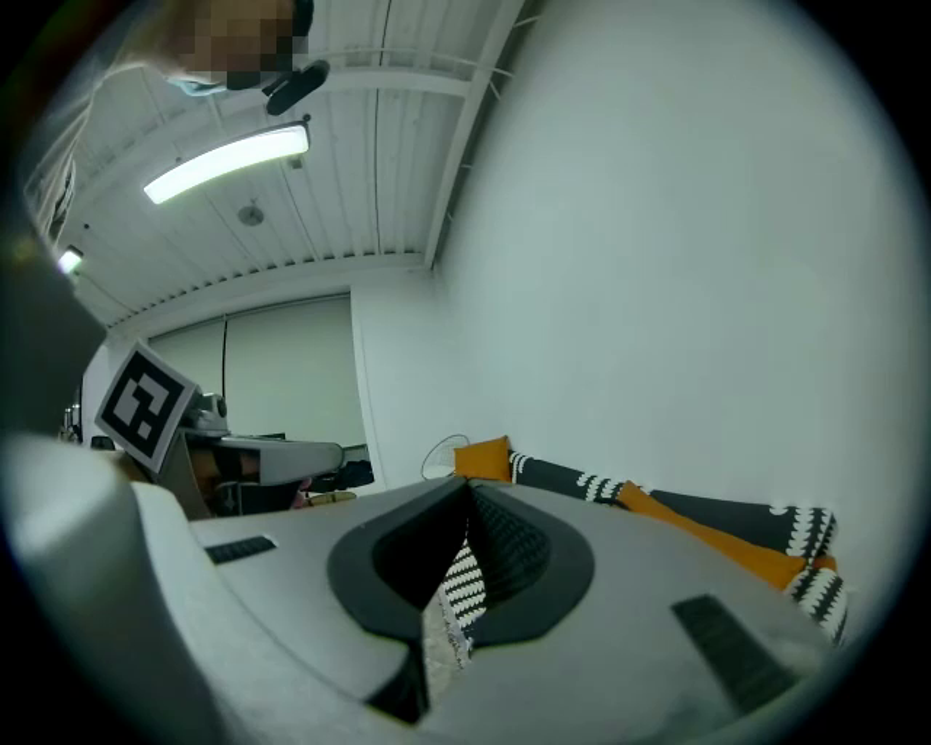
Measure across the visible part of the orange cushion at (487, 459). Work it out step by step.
Real span ≈ 33.5 cm
Edges: (456, 461), (507, 459)
Apparent span = √((507 - 456)² + (461 - 459)²) = 51 px
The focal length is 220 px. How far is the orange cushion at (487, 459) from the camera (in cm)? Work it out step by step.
Depth = focal length · real span / apparent span = 220 · 33.5 / 51 = 144.5 cm
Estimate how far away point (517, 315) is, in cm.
115.7
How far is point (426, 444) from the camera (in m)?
2.14
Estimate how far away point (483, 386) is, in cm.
168.1
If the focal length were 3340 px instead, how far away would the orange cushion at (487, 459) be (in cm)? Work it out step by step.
Depth = focal length · real span / apparent span = 3340 · 33.5 / 51 = 2193.9 cm
